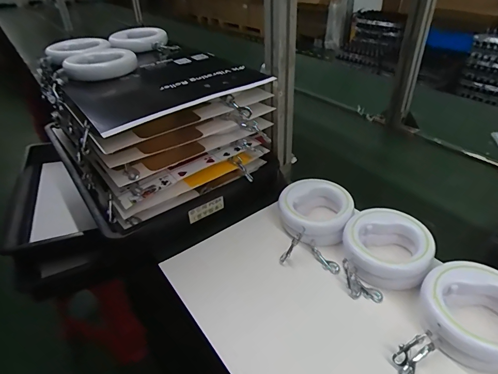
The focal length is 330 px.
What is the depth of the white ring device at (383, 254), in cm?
52.6
